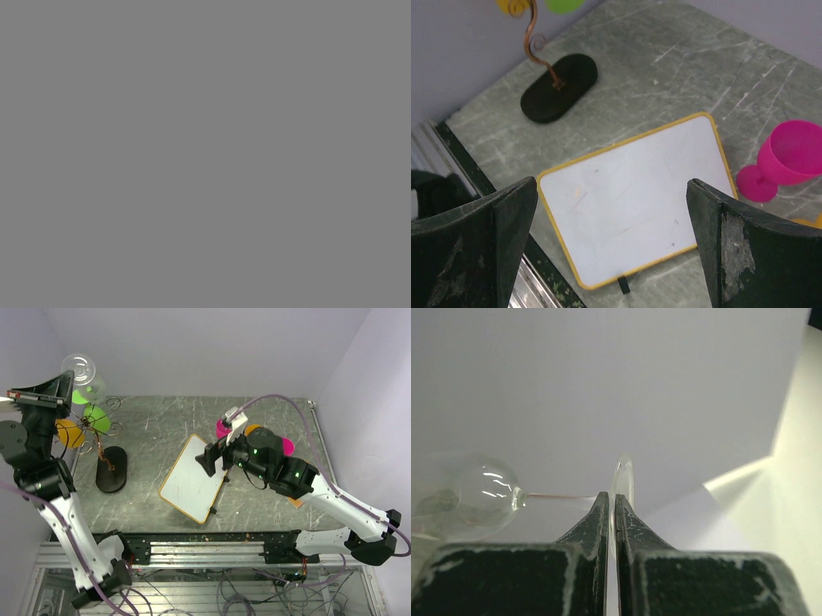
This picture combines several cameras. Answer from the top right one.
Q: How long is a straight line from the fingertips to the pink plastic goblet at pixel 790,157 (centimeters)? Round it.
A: 36 centimetres
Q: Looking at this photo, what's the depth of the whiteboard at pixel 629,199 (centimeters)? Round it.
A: 40 centimetres
